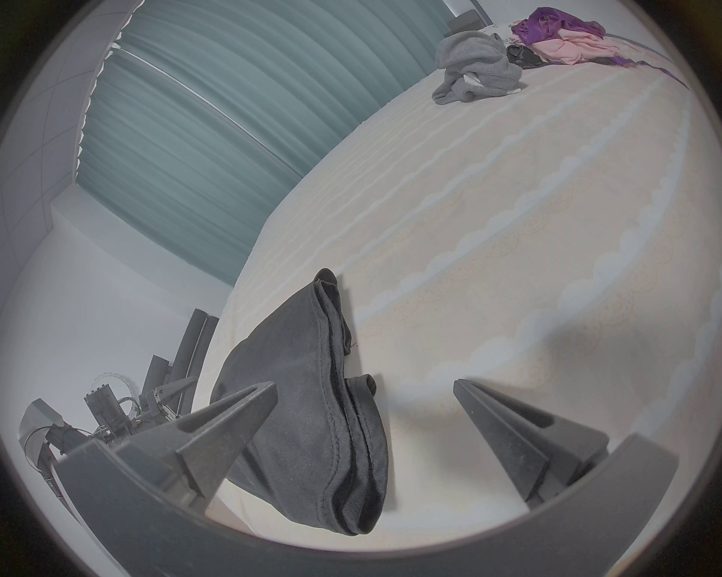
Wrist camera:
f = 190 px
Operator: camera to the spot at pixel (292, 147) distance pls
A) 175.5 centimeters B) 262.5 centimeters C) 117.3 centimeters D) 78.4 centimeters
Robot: C
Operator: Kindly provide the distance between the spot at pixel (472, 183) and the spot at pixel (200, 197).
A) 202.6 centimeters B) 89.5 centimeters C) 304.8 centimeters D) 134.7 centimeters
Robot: A
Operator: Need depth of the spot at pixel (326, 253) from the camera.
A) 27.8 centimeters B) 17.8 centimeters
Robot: A
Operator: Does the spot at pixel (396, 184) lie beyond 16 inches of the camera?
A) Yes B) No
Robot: B
